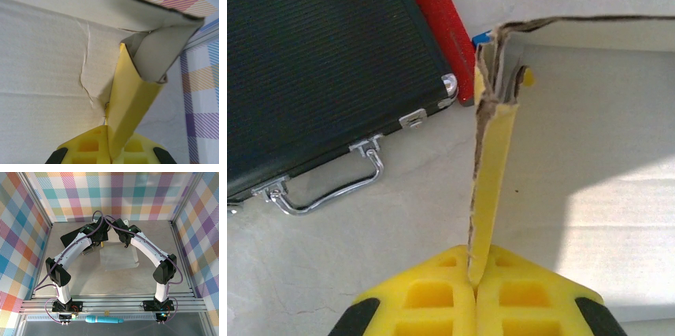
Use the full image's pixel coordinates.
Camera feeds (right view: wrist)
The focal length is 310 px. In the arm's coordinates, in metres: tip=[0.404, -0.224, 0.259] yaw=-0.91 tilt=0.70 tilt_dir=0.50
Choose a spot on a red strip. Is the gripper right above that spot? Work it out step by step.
Red strip: pixel (436, 13)
Where the gripper would land: (446, 234)
Gap right in the image ≈ -0.015 m
Gap up in the image ≈ 0.225 m
Image right, in the arm's axes = (cos(yaw), sin(yaw)) = (cos(-0.91), sin(-0.91)) = (0.614, -0.790)
Image up, in the arm's axes = (-sin(yaw), cos(yaw)) = (0.790, 0.614)
Move = gap right × image right + gap up × image up = -0.015 × (0.614, -0.790) + 0.225 × (0.790, 0.614) = (0.169, 0.150) m
Goal = tip + move = (0.404, -0.224) + (0.169, 0.150) = (0.573, -0.074) m
Length of the move = √(0.169² + 0.150²) = 0.226 m
Lined up (within 0.02 m)? 0.226 ≥ 0.02, so no
